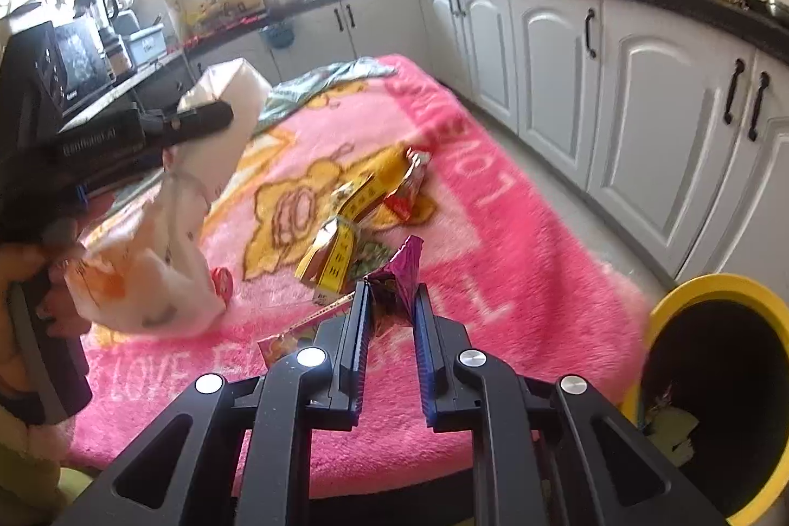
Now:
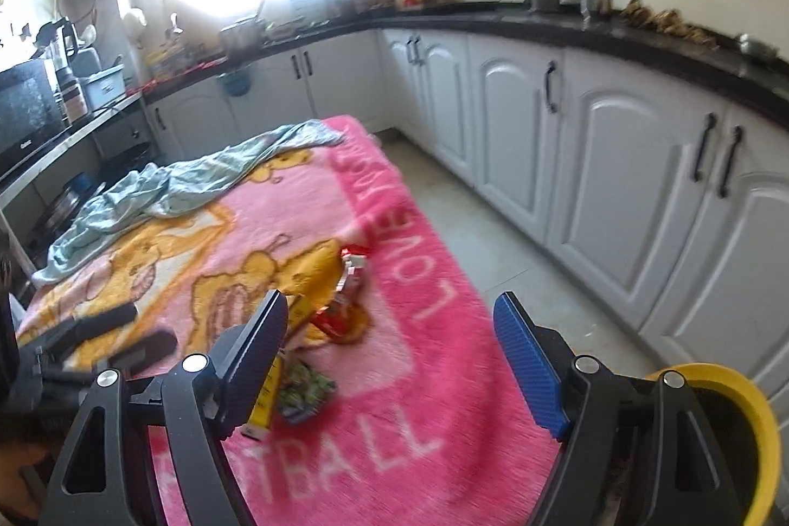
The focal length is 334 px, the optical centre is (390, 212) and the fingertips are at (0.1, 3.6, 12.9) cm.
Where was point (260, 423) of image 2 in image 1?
[332, 288]
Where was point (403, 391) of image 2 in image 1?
[471, 262]
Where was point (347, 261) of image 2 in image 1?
[412, 157]
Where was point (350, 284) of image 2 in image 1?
[416, 176]
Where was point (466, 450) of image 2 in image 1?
[535, 313]
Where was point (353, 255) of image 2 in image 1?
[418, 153]
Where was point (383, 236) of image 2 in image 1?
[444, 141]
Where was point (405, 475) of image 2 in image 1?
[477, 340]
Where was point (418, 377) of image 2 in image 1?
[484, 251]
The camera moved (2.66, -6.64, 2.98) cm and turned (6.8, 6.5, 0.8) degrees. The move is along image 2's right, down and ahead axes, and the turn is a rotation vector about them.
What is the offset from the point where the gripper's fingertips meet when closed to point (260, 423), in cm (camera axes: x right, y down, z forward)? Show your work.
Same point in image 1: (332, 288)
Lens distortion: too large to triangulate
Depth ≈ 18.5 cm
Right of the camera ≈ -9.1 cm
Down from the camera ≈ 14.8 cm
From the fingertips = (right, down, depth) − fingertips = (-9.1, 14.8, 18.5) − (0.1, 3.6, 12.9) = (-9.2, 11.2, 5.6) cm
Between the fingers? no
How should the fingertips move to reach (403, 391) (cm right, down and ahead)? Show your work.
Same point in image 1: (471, 262)
Lens distortion: too large to triangulate
Depth ≈ 22.8 cm
Right of the camera ≈ 0.9 cm
Down from the camera ≈ 13.7 cm
From the fingertips = (right, down, depth) − fingertips = (0.9, 13.7, 22.8) − (0.1, 3.6, 12.9) = (0.8, 10.1, 9.9) cm
Between the fingers? no
